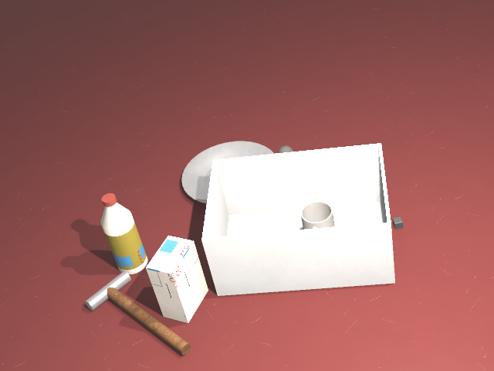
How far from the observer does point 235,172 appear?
1.796 metres

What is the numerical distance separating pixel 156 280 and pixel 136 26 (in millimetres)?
1355

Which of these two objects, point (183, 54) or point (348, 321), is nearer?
point (348, 321)

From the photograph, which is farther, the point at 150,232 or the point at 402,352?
the point at 150,232

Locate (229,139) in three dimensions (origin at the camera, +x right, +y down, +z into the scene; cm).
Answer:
(-4.7, -12.4, 212.0)

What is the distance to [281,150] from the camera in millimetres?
1986

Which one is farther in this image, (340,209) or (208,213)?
(340,209)

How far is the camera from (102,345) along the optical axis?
5.398ft

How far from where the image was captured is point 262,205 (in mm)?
1858

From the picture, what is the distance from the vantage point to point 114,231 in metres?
1.703

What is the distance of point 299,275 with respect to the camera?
1.639m

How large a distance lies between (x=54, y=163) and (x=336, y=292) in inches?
37.02

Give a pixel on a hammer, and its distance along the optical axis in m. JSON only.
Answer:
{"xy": [136, 311], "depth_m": 1.667}

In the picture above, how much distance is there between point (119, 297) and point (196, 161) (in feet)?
1.559

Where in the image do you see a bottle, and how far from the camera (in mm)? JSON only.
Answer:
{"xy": [123, 236], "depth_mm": 1716}

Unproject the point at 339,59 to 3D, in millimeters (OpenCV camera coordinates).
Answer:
(275, -376, 2332)

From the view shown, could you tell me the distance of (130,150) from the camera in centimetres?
216.0

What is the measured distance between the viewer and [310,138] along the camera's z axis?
6.764 feet

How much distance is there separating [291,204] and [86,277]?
50.6 centimetres
